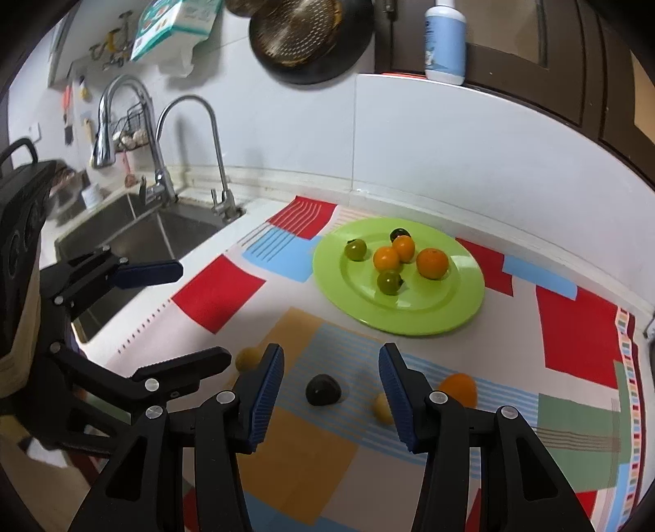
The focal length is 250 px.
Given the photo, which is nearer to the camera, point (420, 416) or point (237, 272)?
point (420, 416)

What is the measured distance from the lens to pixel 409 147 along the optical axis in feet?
1.071

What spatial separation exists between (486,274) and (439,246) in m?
0.082

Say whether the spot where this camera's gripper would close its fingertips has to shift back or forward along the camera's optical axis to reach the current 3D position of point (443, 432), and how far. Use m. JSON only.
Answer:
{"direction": "back", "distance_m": 0.070}

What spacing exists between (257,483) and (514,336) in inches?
12.04

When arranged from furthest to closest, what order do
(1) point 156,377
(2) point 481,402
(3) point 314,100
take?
1. (3) point 314,100
2. (2) point 481,402
3. (1) point 156,377

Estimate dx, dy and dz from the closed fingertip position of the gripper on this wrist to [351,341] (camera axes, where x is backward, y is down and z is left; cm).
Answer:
(-11.6, 2.3, -1.9)

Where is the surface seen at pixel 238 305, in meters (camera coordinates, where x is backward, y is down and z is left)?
(-0.278, 0.028, 0.108)

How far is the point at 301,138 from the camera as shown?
15.66 inches

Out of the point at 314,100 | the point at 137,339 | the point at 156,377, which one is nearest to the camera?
the point at 156,377

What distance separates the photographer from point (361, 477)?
0.148m

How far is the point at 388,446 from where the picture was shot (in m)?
0.166

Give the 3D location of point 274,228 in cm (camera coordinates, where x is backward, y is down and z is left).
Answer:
(-38.5, -8.3, 8.9)

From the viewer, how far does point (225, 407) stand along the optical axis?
0.071m

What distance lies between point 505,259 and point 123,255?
712mm

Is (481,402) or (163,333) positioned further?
(163,333)

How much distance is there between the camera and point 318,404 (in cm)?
18.4

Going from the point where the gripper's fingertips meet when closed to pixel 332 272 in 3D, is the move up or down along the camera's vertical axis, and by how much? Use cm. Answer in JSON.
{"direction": "up", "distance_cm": 4.7}

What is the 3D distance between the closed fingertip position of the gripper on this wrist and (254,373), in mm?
47

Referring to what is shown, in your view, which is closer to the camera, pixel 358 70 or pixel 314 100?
pixel 358 70

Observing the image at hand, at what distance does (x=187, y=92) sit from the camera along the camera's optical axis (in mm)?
416

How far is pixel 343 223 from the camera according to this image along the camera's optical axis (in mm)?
408

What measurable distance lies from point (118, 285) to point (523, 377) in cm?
37.6

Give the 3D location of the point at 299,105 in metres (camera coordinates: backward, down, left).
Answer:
(-0.354, -0.301, 0.054)

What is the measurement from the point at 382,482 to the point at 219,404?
153mm

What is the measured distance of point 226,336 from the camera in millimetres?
246

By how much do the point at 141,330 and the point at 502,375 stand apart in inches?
15.80
